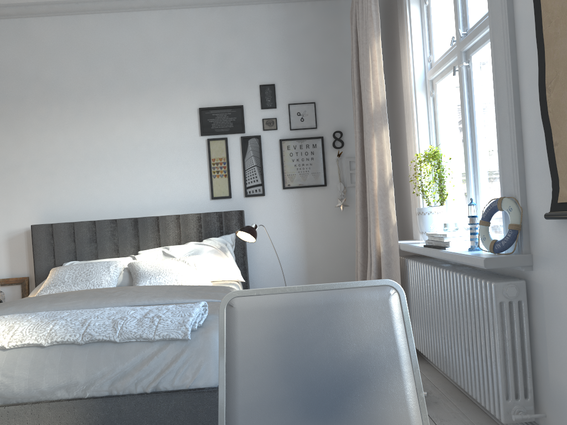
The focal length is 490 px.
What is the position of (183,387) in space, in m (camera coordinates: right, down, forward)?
(-0.39, 0.64, 1.90)

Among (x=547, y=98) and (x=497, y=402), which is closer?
(x=547, y=98)

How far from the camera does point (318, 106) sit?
410 centimetres

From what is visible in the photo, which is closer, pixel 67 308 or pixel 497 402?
pixel 497 402

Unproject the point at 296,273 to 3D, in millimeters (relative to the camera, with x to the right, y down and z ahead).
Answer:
(108, 430, 4093)

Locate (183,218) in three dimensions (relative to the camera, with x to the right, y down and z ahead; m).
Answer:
(-0.79, -0.03, 3.90)

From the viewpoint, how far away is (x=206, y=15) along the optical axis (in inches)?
160

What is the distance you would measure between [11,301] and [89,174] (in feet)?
4.97

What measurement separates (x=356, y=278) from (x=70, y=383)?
7.83 ft

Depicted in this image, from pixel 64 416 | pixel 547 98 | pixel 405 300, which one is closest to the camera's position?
pixel 405 300

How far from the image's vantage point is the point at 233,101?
4075 mm

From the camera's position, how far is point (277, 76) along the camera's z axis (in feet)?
13.4

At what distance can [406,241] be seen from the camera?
315cm

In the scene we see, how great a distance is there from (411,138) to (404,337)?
2324 mm

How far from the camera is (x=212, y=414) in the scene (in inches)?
74.2

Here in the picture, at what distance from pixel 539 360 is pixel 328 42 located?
307cm

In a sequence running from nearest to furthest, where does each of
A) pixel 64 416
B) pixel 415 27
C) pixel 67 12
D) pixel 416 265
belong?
pixel 64 416 < pixel 416 265 < pixel 415 27 < pixel 67 12

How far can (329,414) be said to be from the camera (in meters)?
1.04

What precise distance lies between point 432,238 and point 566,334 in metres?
0.90

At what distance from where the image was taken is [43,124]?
403cm

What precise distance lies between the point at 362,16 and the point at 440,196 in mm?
1433

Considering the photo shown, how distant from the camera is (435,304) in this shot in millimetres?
2572
